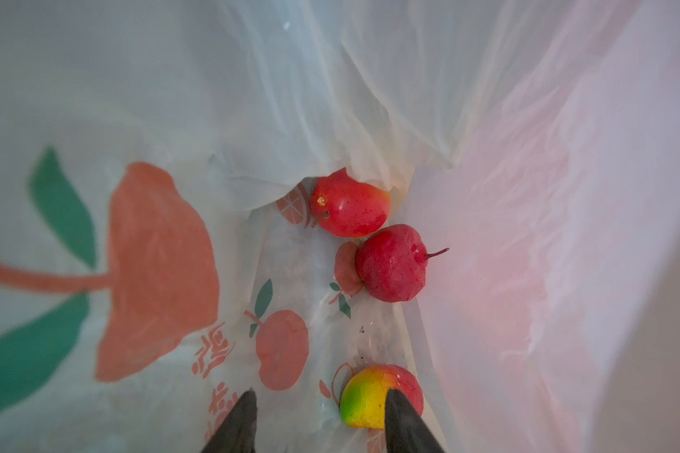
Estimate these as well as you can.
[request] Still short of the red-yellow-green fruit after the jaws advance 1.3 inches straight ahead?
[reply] yes
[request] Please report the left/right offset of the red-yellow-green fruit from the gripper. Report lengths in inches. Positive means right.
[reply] +1.3
